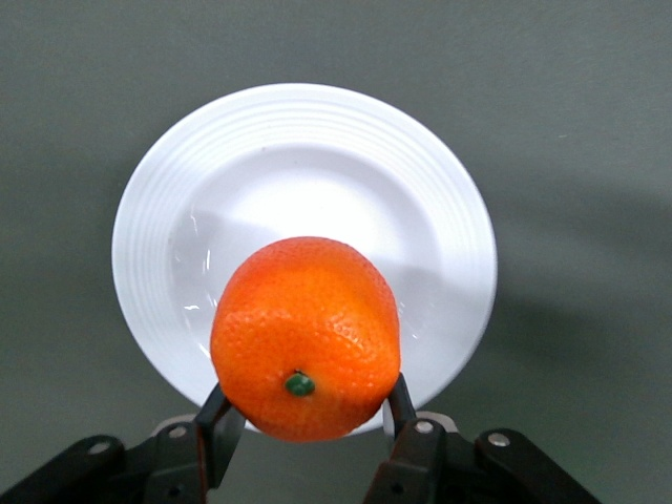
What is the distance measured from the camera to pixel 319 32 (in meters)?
0.222

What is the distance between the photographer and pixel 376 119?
20.9 centimetres

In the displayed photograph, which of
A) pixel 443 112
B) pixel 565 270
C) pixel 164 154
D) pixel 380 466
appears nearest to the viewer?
pixel 380 466

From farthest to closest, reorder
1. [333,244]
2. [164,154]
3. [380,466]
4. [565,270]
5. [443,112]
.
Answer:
[565,270] > [443,112] > [164,154] > [333,244] > [380,466]

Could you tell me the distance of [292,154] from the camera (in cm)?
22.3

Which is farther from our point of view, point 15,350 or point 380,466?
point 15,350

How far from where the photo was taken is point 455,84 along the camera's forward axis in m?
0.231

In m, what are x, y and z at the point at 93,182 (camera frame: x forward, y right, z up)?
(0.251, -0.152, 0.046)

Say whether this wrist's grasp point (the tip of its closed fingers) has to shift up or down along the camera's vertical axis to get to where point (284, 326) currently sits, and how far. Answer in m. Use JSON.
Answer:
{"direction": "up", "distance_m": 0.042}

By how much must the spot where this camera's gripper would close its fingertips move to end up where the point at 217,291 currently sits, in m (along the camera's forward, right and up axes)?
(0.092, -0.066, 0.040)

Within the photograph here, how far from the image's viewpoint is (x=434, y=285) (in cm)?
24.5

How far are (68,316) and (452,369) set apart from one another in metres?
0.263

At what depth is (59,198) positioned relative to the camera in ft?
0.835

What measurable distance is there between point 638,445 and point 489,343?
0.520 ft

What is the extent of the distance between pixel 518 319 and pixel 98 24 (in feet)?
1.029

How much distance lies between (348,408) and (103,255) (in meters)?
0.216

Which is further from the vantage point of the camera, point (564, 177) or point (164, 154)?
point (564, 177)

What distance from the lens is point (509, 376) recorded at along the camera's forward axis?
29.6 cm

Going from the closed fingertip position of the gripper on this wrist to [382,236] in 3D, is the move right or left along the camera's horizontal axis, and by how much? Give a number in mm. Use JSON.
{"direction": "right", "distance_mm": 36}

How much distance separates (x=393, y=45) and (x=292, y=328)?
7.01 inches

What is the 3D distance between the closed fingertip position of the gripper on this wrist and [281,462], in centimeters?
19.4

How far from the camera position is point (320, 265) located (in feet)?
0.447

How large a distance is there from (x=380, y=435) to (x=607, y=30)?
300mm

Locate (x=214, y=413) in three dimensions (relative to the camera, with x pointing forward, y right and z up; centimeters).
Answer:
(12.8, -3.9, -5.0)

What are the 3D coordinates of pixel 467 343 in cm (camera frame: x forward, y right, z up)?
(25.0, 7.9, -5.4)

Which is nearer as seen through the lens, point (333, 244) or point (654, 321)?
point (333, 244)

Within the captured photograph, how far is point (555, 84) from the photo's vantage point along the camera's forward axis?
0.755ft
